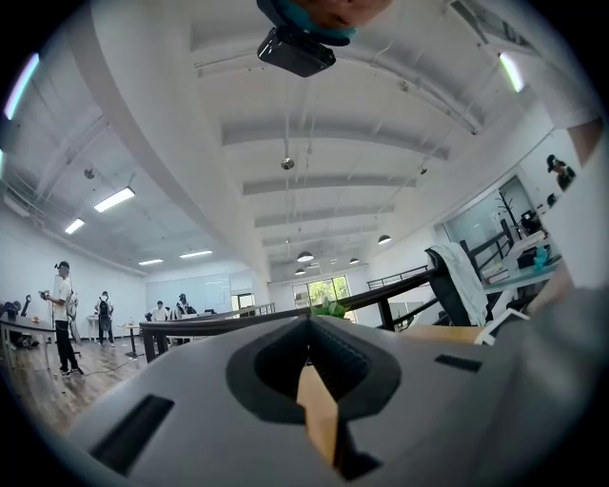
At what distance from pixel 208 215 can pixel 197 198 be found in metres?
0.29

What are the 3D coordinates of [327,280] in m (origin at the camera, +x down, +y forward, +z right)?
(1.845, 6.775, 1.093)

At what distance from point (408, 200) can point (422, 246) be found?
1.81 metres

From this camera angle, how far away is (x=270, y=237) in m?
5.58

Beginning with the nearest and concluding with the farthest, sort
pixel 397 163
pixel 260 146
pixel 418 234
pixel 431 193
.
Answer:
pixel 260 146, pixel 397 163, pixel 431 193, pixel 418 234

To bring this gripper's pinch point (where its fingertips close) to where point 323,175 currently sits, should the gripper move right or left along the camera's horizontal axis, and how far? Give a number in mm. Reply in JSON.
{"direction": "right", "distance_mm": 436}

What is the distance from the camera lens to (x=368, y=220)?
5.77 meters

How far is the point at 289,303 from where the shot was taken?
6.34 metres

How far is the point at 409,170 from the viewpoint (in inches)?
137.09

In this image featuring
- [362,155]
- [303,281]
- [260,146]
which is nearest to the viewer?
[260,146]

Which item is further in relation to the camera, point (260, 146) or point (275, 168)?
point (275, 168)

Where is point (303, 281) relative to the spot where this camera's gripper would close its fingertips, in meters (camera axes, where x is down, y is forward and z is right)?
(1.767, 6.443, -0.109)

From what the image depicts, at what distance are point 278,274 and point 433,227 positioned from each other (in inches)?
265.02

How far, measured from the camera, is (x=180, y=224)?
356.4 cm

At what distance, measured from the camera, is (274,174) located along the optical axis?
303.1 cm

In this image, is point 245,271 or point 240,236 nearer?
point 240,236

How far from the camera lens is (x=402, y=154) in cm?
286.9

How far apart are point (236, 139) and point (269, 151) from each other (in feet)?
2.24

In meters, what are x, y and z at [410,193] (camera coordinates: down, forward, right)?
(-1.795, 4.450, 3.878)

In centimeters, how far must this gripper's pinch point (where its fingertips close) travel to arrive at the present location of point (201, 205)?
172.1

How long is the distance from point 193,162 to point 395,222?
632.0 cm

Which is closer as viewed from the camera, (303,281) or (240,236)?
(240,236)

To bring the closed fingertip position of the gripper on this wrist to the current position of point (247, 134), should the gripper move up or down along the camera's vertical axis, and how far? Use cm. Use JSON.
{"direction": "up", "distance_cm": 181.9}

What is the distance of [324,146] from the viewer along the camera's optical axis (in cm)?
236.8

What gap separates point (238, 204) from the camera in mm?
3047

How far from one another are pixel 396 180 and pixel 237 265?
6.32 m

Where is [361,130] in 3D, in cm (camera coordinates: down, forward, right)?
(-212.8, 223.1, 106.4)
